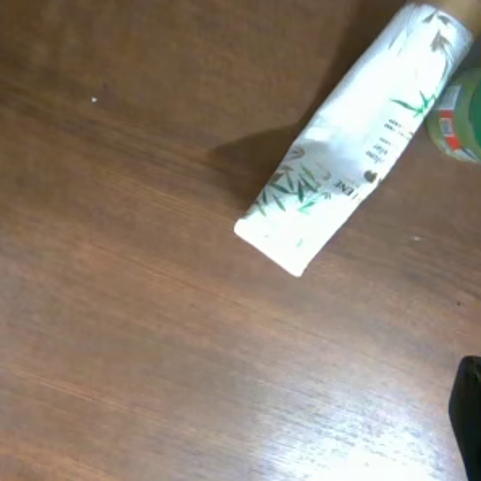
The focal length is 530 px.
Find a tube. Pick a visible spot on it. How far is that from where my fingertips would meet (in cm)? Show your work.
Where the fingertips would meet: at (191, 389), depth ≈ 9.5 cm
Tube: at (354, 138), depth ≈ 33.4 cm
Ahead = object depth - fingertip depth = 33.4 - 9.5 = 23.9 cm
Right of the fingertips ≈ 10.1 cm
Down from the fingertips ≈ -7.6 cm
Distance = √(ahead² + right² + down²) = √(23.9² + 10.1² + (-7.6)²) = 27.0 cm
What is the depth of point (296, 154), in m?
0.349
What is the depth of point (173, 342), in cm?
38.1
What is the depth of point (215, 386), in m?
0.387
